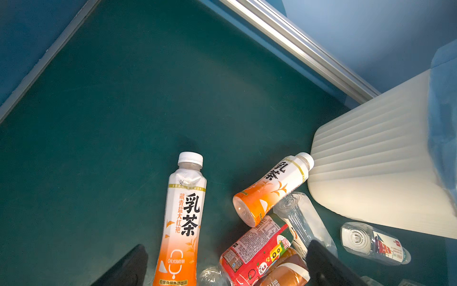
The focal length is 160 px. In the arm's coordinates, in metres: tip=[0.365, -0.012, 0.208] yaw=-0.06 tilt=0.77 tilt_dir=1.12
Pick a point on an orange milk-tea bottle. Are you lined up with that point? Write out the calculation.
Orange milk-tea bottle: pixel (182, 217)
Where the gripper would land if lowered straight down: (188, 217)
Gap right in the picture: about -0.007 m
Gap up in the picture: about 0.000 m
Picture right, in the arm's axes = (cos(yaw), sin(yaw)) = (cos(-0.06), sin(-0.06)) = (0.998, -0.060)
Picture up, in the arm's axes = (-sin(yaw), cos(yaw)) = (0.060, 0.998)
Move = gap right * picture right + gap up * picture up = -0.007 * (0.998, -0.060) + 0.000 * (0.060, 0.998) = (-0.007, 0.000) m
New position = tip + move = (0.365, -0.012) + (-0.007, 0.000) = (0.358, -0.012) m
Length of the move = sqrt((-0.007)^2 + 0.000^2) = 0.007 m
Lined up (within 0.02 m)? 0.007 < 0.02, so yes
